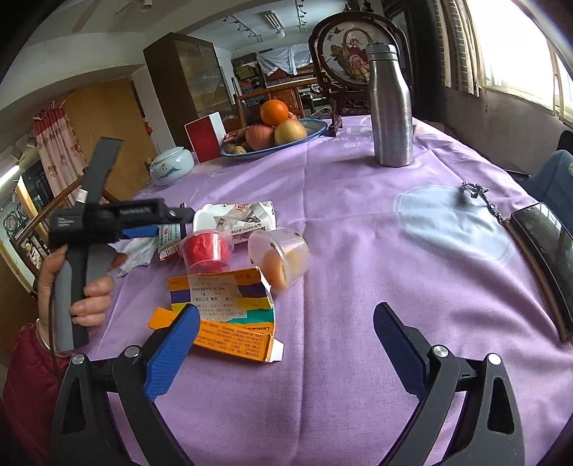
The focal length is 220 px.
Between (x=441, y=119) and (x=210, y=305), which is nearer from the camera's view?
(x=210, y=305)

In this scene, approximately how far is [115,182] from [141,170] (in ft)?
1.439

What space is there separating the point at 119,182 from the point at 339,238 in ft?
7.616

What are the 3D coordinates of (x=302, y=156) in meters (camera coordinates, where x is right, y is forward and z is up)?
(0.029, 0.437, 0.183)

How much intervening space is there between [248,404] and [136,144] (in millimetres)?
2690

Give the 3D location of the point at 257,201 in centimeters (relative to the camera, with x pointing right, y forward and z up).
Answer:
(-4.6, 32.3, 6.4)

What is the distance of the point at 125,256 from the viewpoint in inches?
7.70

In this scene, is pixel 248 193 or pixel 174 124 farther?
pixel 174 124

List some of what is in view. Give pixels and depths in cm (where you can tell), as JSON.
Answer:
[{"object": "steel bottle", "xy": [390, 108], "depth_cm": 26.8}, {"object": "white printed label", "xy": [222, 312], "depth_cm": 17.1}, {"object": "blue fruit plate", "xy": [312, 131]}, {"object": "small red plastic cup", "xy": [206, 251], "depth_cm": 19.1}]

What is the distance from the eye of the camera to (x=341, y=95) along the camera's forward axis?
47.9 cm

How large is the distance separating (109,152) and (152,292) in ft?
0.544

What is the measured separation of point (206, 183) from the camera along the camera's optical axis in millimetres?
449

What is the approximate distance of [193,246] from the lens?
191 millimetres

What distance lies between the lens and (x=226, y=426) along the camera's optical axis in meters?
0.105

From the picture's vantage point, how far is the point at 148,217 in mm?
171

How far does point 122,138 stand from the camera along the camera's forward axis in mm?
1625

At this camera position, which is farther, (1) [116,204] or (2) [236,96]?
(2) [236,96]

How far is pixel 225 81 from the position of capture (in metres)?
2.719
